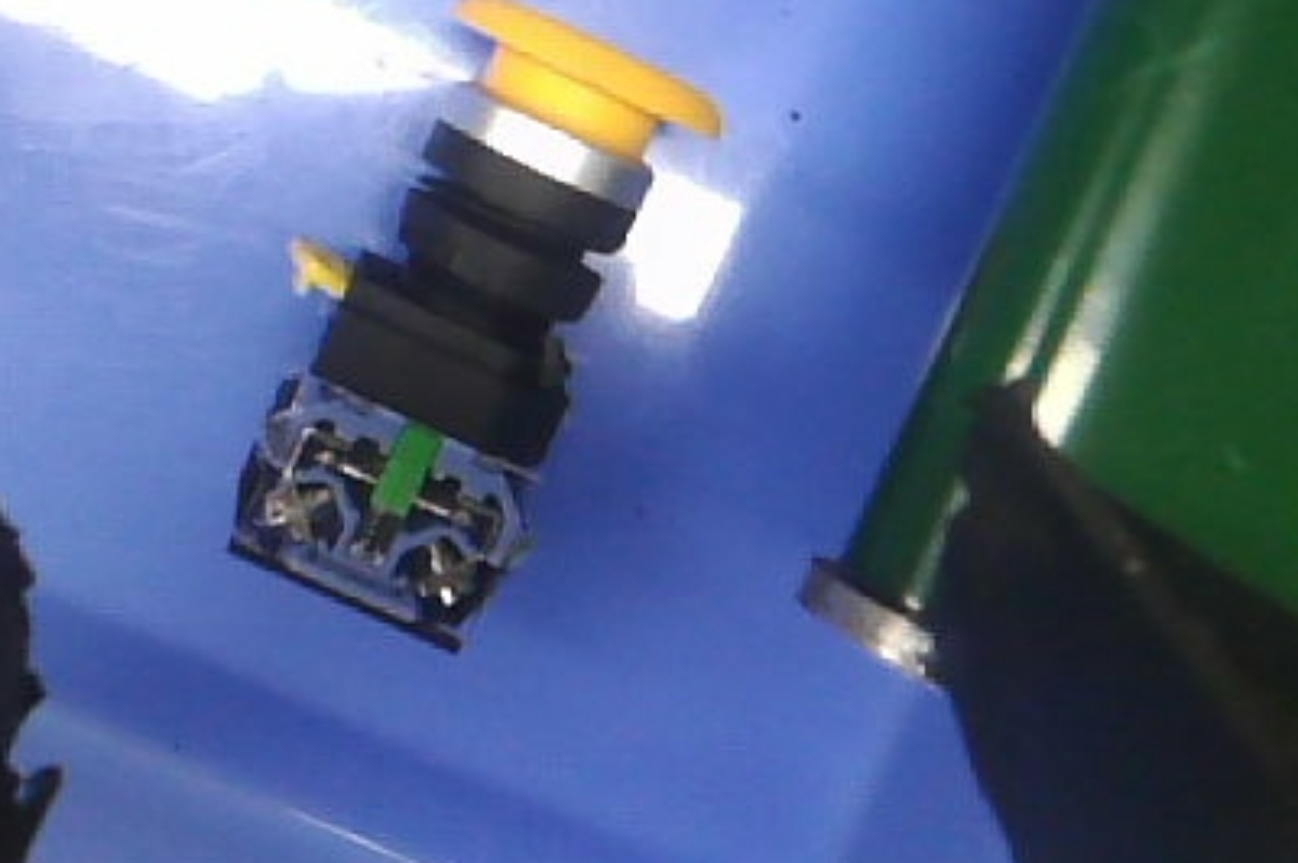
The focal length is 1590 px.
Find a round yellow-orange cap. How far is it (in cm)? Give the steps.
Location: (556, 72)
Edges: (559, 129), (602, 42)
Apparent size = √((602 - 559)² + (129 - 42)²) = 97 px
Real size ≈ 1.2 cm
Depth = focal length × real size / apparent size = 1590 × 1.2 / 97 = 19.7 cm
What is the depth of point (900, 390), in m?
0.232
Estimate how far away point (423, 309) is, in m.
0.201
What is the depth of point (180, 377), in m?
0.227
